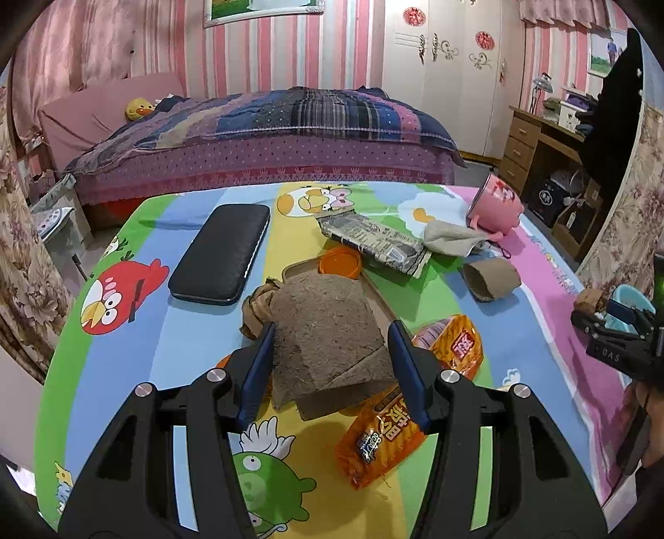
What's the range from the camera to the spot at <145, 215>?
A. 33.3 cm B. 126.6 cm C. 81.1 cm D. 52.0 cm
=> A
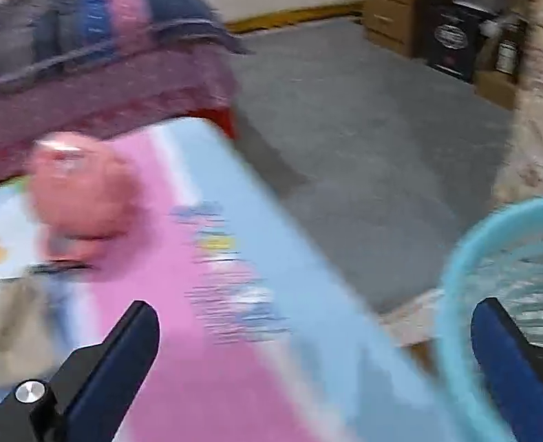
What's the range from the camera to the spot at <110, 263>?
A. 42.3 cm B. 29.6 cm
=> B
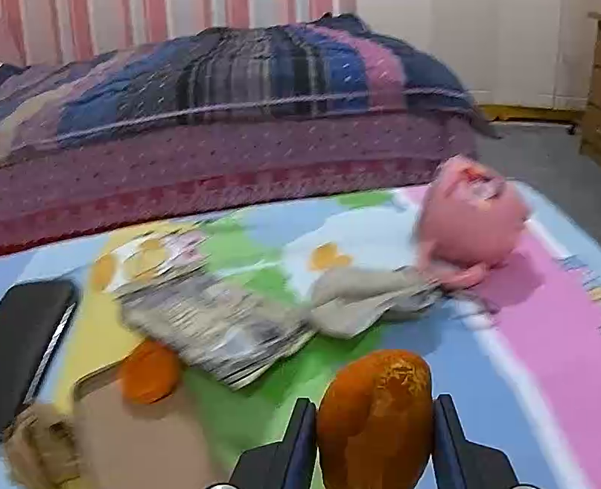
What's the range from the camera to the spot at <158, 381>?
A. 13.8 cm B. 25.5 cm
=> B
